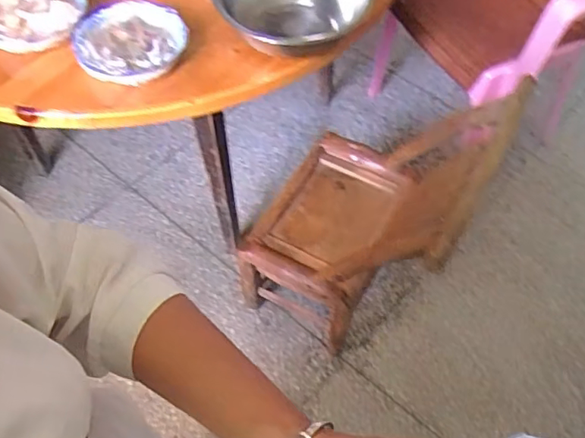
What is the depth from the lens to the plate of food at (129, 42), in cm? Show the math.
Edges: (70, 42), (188, 42)
Actual size across the view ≈ 19.7 cm
Apparent size = 188 - 70 = 118 px
Focal length ≈ 540 px
Depth = focal length · actual size / apparent size = 540 · 19.7 / 118 = 90.2 cm
